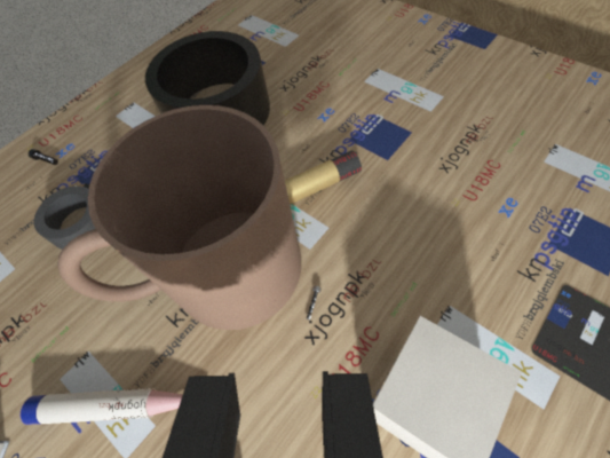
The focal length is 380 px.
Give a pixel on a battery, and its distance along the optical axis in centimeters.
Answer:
(323, 175), 28.4 centimeters

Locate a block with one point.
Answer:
(446,399)

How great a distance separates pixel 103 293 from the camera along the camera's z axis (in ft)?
0.71

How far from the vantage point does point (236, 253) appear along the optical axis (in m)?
0.17

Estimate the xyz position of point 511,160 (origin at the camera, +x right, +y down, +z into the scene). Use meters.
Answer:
(0.161, -0.053, 0.296)

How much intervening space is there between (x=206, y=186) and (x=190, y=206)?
0.02 meters

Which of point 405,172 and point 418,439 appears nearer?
point 418,439

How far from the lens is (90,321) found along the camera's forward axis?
0.26 meters

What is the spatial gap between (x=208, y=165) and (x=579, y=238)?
25.4 centimetres

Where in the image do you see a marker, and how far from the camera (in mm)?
(97, 405), 216 mm

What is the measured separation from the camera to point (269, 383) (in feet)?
0.75

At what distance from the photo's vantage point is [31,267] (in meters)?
0.28

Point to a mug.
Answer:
[192,206]

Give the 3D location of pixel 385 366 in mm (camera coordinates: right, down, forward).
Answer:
(48, 83, 227)

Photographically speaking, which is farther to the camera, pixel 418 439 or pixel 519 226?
pixel 519 226

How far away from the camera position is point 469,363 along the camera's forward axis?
177mm

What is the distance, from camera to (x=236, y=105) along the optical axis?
298 millimetres

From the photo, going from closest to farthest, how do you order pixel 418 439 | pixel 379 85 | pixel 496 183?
pixel 418 439 → pixel 496 183 → pixel 379 85

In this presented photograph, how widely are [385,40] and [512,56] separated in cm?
12.0

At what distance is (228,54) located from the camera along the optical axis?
0.34 m

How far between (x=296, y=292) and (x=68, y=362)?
0.15m

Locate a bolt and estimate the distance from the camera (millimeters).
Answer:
(316, 292), 251 millimeters
